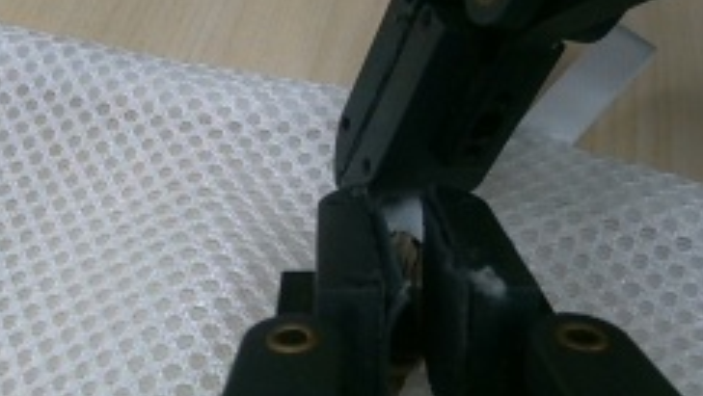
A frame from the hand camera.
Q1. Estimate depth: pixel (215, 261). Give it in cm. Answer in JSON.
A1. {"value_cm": 11.3}

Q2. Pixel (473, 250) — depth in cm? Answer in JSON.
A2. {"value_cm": 7.7}

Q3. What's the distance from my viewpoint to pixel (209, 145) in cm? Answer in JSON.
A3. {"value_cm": 12.4}

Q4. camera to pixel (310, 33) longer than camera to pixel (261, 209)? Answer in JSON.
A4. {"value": true}

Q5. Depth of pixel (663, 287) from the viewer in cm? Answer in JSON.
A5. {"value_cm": 11.0}

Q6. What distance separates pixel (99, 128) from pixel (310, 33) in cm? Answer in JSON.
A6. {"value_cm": 5.2}

